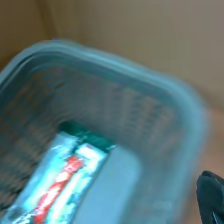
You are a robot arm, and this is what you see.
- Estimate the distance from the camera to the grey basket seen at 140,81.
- 28.6 centimeters
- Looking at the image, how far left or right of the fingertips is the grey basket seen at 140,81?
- right 7.0 centimeters
